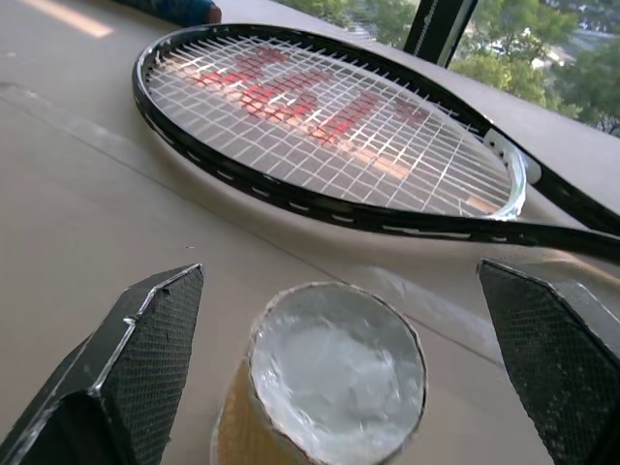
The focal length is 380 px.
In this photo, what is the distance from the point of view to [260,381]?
9.3 cm

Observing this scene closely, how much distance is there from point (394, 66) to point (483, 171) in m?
0.16

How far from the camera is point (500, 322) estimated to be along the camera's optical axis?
0.302ft

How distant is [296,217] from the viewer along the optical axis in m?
0.24

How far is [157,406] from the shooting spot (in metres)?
0.07

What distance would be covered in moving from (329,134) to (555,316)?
0.25 metres

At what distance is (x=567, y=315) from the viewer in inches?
2.71

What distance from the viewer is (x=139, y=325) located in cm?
6.8

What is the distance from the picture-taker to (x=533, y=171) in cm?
30.4

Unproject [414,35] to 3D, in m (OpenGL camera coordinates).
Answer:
(0.242, 0.435, -0.838)

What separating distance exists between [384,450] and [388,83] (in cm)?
37.6

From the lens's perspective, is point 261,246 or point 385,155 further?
point 385,155

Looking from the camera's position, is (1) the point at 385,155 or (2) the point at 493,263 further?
(1) the point at 385,155

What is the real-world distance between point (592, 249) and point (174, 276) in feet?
0.91

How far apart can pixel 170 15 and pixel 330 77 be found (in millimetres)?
187

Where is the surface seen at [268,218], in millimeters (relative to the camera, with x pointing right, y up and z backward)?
(-22, 8, -232)

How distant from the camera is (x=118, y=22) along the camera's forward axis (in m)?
0.39

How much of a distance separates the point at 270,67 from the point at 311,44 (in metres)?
0.08

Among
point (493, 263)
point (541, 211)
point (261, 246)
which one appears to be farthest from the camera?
point (541, 211)

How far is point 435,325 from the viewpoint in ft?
0.65

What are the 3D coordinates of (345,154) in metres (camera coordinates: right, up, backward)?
(0.031, 0.059, -0.290)

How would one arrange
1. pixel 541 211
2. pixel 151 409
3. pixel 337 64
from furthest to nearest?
pixel 337 64, pixel 541 211, pixel 151 409

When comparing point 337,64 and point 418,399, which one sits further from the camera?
point 337,64
